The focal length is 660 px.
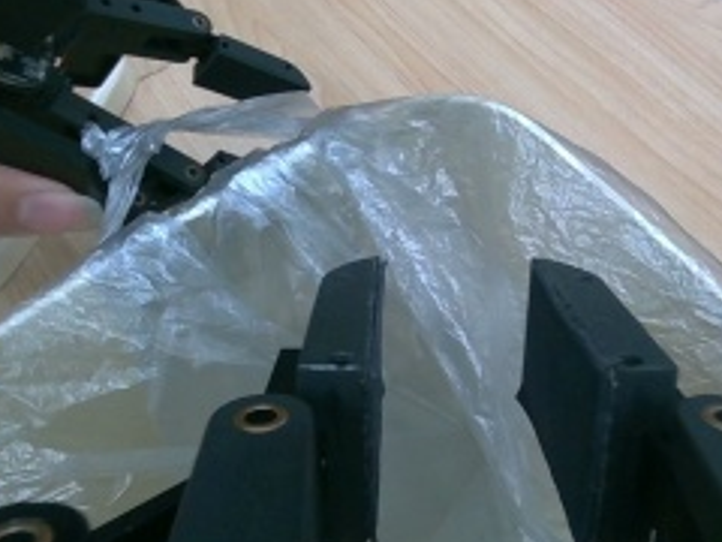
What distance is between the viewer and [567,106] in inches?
13.36

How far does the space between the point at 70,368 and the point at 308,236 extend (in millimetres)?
54

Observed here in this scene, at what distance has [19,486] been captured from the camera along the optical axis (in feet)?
0.380

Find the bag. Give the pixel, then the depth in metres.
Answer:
(215, 302), 0.133 metres

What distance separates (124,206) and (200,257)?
0.066 metres

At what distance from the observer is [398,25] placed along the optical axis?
365 millimetres

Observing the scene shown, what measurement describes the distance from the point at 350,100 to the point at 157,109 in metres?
0.097

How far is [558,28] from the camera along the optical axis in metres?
0.366

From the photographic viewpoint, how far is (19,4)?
16.8cm

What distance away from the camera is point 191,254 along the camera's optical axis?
0.142 m

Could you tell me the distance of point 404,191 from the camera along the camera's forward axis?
0.495ft

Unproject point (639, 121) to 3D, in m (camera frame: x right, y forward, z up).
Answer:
(0.147, 0.335, 0.078)

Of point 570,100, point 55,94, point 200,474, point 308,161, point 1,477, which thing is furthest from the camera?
point 570,100

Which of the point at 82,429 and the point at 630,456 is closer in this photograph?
the point at 630,456

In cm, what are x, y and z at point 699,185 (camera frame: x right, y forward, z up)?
(17.0, 31.7, 4.3)

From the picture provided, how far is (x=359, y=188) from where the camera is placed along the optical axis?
147 mm

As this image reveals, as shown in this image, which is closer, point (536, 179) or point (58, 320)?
point (58, 320)
